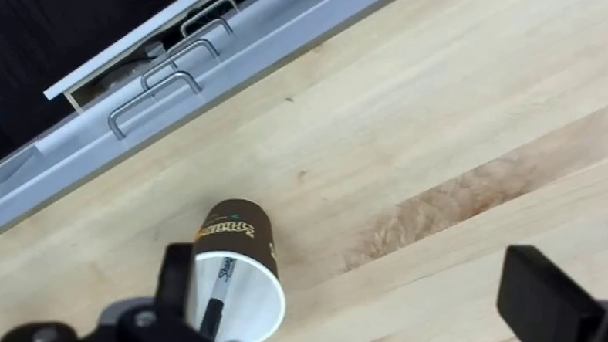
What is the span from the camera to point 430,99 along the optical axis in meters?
0.46

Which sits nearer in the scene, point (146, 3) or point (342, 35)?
point (342, 35)

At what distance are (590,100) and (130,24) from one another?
1.11m

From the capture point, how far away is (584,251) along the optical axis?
519mm

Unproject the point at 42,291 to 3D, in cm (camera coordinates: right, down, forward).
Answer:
(-26.3, 12.1, 54.0)

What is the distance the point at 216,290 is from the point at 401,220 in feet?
0.57

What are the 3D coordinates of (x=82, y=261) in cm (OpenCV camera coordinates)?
(-21.4, 8.7, 52.4)

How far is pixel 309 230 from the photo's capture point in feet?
1.67

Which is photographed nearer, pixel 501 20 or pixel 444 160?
pixel 501 20

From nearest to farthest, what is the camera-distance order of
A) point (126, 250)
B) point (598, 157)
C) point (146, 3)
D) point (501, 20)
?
point (501, 20) < point (598, 157) < point (126, 250) < point (146, 3)

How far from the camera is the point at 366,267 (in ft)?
1.73

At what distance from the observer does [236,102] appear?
1.503 feet

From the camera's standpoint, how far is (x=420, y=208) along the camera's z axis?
0.50 meters

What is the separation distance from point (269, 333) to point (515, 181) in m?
0.24

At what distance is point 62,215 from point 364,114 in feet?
0.94

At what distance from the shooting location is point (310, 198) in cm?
49.5

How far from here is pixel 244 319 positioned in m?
0.44

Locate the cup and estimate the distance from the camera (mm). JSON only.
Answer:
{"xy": [241, 227], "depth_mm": 440}
